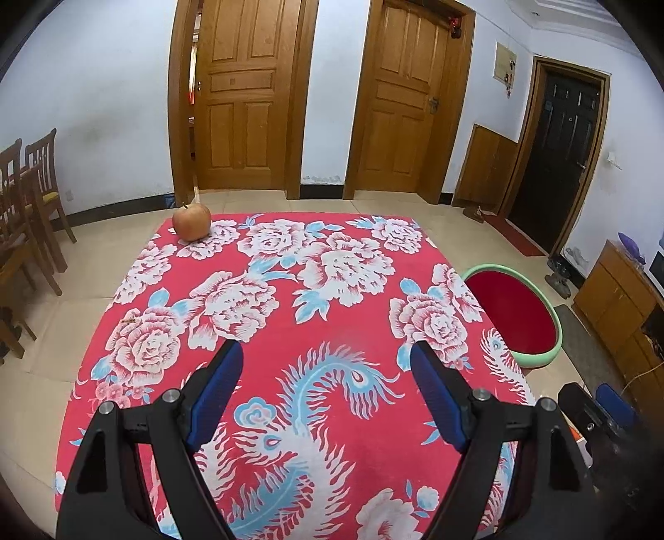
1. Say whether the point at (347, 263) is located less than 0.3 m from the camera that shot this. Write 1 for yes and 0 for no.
0
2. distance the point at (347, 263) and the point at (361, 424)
24.5 cm.
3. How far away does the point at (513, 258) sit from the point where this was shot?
166.7 cm.
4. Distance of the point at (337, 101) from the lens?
150.6 cm.
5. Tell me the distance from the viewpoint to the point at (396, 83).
164.8 cm.
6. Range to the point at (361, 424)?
20.3 cm.
